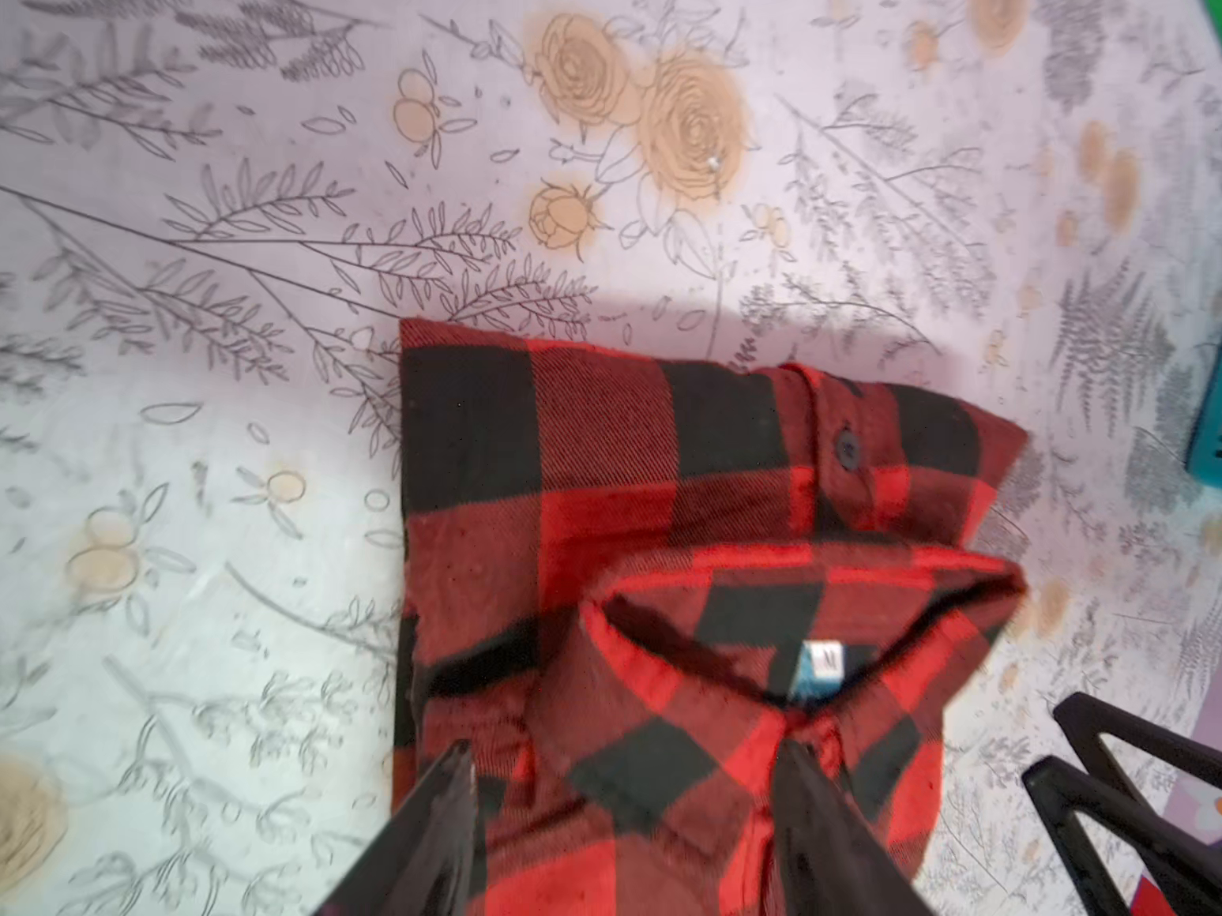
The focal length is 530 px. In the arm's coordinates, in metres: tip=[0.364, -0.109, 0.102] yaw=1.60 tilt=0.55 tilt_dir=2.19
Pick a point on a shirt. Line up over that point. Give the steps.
Shirt: pixel (683, 532)
Going straight down, the gripper lands at: (529, 627)
Error right in the picture ≈ 0.047 m
Error up in the picture ≈ 0.020 m
Picture right, in the arm's axes = (cos(yaw), sin(yaw)) = (cos(1.60), sin(1.60)) = (-0.029, 1.000)
Picture up, in the arm's axes = (-sin(yaw), cos(yaw)) = (-1.000, -0.029)
Move = error right · picture right + error up · picture up = 0.047 · (-0.029, 1.000) + 0.020 · (-1.000, -0.029) = (-0.021, 0.046) m
Goal = tip + move = (0.364, -0.109) + (-0.021, 0.046) = (0.343, -0.063) m
Distance to move = √((-0.021)² + 0.046²) = 0.051 m
Lined up to begin with (within 0.02 m)? 0.051 ≥ 0.02, so no
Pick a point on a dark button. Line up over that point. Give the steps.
Dark button: pixel (847, 447)
Going straight down, the gripper lands at: (529, 627)
Error right in the picture ≈ 0.106 m
Error up in the picture ≈ 0.040 m
Picture right, in the arm's axes = (cos(yaw), sin(yaw)) = (cos(1.60), sin(1.60)) = (-0.029, 1.000)
Picture up, in the arm's axes = (-sin(yaw), cos(yaw)) = (-1.000, -0.029)
Move = error right · picture right + error up · picture up = 0.106 · (-0.029, 1.000) + 0.040 · (-1.000, -0.029) = (-0.043, 0.105) m
Goal = tip + move = (0.364, -0.109) + (-0.043, 0.105) = (0.321, -0.004) m
Distance to move = √((-0.043)² + 0.105²) = 0.113 m
Lined up to begin with (within 0.02 m)? 0.113 ≥ 0.02, so no
